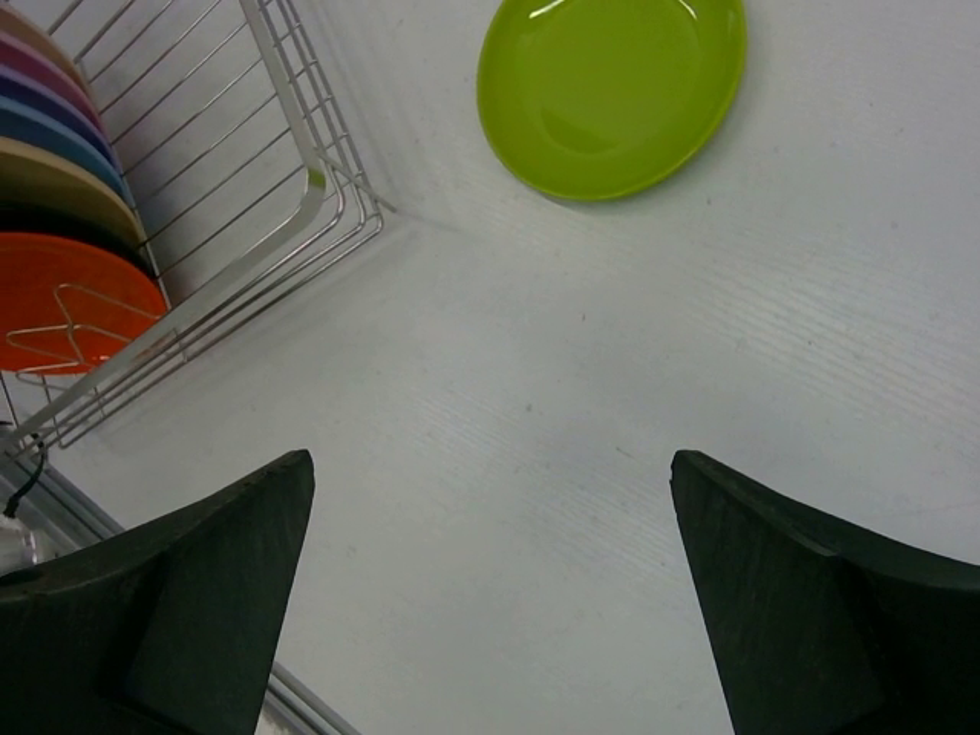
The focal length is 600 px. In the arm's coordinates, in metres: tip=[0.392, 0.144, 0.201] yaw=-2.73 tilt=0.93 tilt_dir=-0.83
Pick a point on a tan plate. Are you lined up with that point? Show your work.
Tan plate: pixel (35, 176)
Going straight down, the gripper lands at: (638, 418)
Gap right in the picture ≈ -0.345 m
Gap up in the picture ≈ 0.150 m
Picture right, in the arm's axes = (cos(yaw), sin(yaw)) = (cos(-2.73), sin(-2.73)) = (-0.916, -0.400)
Picture up, in the arm's axes = (-sin(yaw), cos(yaw)) = (0.400, -0.916)
Move = gap right · picture right + gap up · picture up = -0.345 · (-0.916, -0.400) + 0.150 · (0.400, -0.916) = (0.376, 0.001) m
New position = tip + move = (0.392, 0.144) + (0.376, 0.001) = (0.768, 0.145) m
Length of the move = √(0.376² + 0.001²) = 0.376 m
Lined up (within 0.02 m)? 0.376 ≥ 0.02, so no
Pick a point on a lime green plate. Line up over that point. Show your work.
Lime green plate: pixel (601, 92)
Going straight down, the gripper lands at: (638, 418)
Gap right in the picture ≈ -0.016 m
Gap up in the picture ≈ 0.186 m
Picture right, in the arm's axes = (cos(yaw), sin(yaw)) = (cos(-2.73), sin(-2.73)) = (-0.916, -0.400)
Picture up, in the arm's axes = (-sin(yaw), cos(yaw)) = (0.400, -0.916)
Move = gap right · picture right + gap up · picture up = -0.016 · (-0.916, -0.400) + 0.186 · (0.400, -0.916) = (0.089, -0.164) m
New position = tip + move = (0.392, 0.144) + (0.089, -0.164) = (0.481, -0.020) m
Length of the move = √(0.089² + (-0.164)²) = 0.187 m
Already lined up (within 0.02 m)? 0.187 ≥ 0.02, so no
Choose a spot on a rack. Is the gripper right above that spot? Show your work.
Rack: pixel (250, 184)
Going straight down, the gripper lands at: (638, 418)
Gap right in the picture ≈ -0.282 m
Gap up in the picture ≈ 0.171 m
Picture right, in the arm's axes = (cos(yaw), sin(yaw)) = (cos(-2.73), sin(-2.73)) = (-0.916, -0.400)
Picture up, in the arm's axes = (-sin(yaw), cos(yaw)) = (0.400, -0.916)
Move = gap right · picture right + gap up · picture up = -0.282 · (-0.916, -0.400) + 0.171 · (0.400, -0.916) = (0.327, -0.044) m
New position = tip + move = (0.392, 0.144) + (0.327, -0.044) = (0.719, 0.100) m
Length of the move = √(0.327² + (-0.044)²) = 0.330 m
Lined up (within 0.02 m)? 0.330 ≥ 0.02, so no
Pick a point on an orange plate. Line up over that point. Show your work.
Orange plate: pixel (46, 268)
Going straight down, the gripper lands at: (638, 418)
Gap right in the picture ≈ -0.364 m
Gap up in the picture ≈ 0.098 m
Picture right, in the arm's axes = (cos(yaw), sin(yaw)) = (cos(-2.73), sin(-2.73)) = (-0.916, -0.400)
Picture up, in the arm's axes = (-sin(yaw), cos(yaw)) = (0.400, -0.916)
Move = gap right · picture right + gap up · picture up = -0.364 · (-0.916, -0.400) + 0.098 · (0.400, -0.916) = (0.373, 0.056) m
New position = tip + move = (0.392, 0.144) + (0.373, 0.056) = (0.765, 0.200) m
Length of the move = √(0.373² + 0.056²) = 0.377 m
Already lined up (within 0.02 m)? 0.377 ≥ 0.02, so no
